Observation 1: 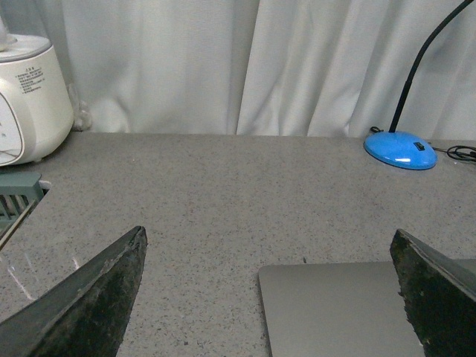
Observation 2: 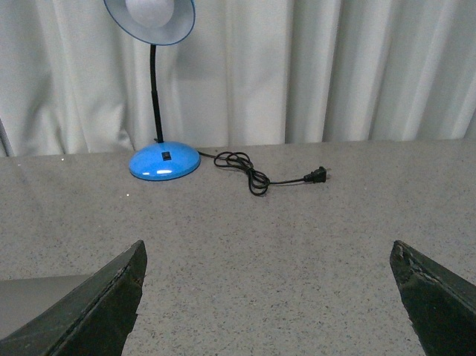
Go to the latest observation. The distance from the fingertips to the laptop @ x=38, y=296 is 338 mm.
